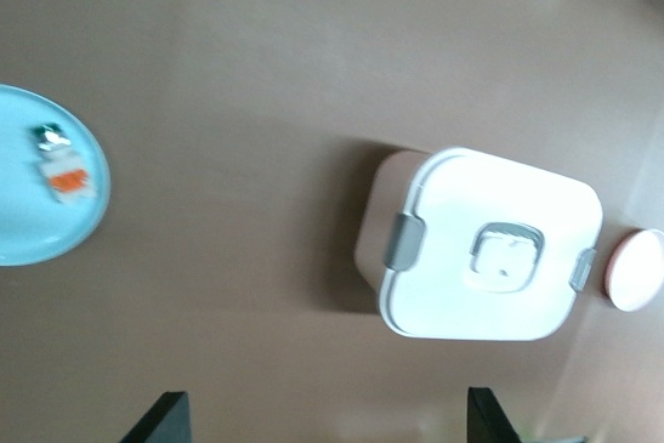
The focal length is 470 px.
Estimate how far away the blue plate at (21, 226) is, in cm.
49.6
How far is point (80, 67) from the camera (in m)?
0.48
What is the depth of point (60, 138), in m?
0.47
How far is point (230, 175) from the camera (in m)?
0.58
